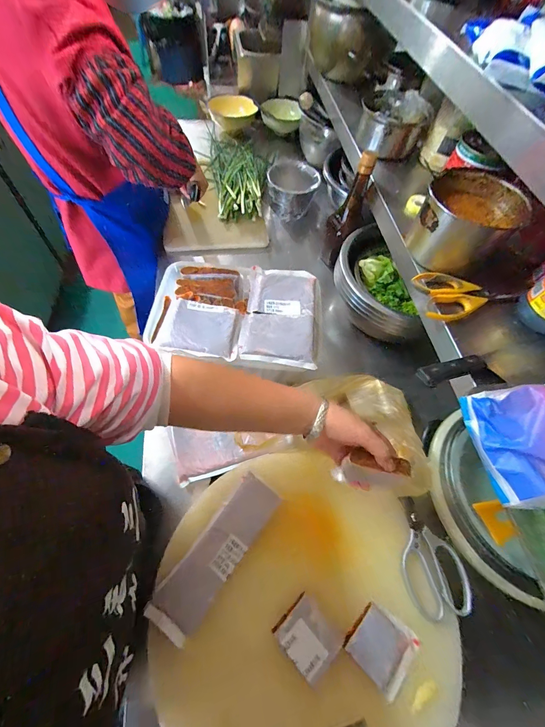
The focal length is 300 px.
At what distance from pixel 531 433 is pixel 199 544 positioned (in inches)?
16.84

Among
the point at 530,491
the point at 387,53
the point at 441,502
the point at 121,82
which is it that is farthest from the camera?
the point at 387,53

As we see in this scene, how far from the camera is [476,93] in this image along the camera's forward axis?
59.8 centimetres

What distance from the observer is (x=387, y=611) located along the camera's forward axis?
0.420 meters

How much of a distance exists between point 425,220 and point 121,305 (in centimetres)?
89.4

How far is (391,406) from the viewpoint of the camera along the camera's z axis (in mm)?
532

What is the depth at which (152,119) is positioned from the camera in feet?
1.473

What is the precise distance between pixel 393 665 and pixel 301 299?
56.7 centimetres

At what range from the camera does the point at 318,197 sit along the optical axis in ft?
3.072

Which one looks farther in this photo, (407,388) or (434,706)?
(407,388)

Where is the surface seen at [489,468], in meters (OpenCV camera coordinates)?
(0.233, 0.115, 0.333)

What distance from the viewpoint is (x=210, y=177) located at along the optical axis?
3.433 feet

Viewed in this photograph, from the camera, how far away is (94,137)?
45.8 cm

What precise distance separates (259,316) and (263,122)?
1099 millimetres

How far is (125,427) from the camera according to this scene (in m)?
0.293

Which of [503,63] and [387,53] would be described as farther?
[387,53]

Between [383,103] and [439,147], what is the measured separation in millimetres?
189

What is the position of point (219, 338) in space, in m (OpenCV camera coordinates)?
(-0.099, -0.044, 0.542)

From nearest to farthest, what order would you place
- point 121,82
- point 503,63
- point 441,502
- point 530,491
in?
point 530,491, point 503,63, point 121,82, point 441,502

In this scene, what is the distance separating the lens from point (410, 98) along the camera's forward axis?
28.04 inches

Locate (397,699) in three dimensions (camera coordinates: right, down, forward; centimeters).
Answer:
(15.4, 41.9, 37.3)

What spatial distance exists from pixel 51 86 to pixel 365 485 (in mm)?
779

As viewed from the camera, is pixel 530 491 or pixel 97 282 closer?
pixel 530 491
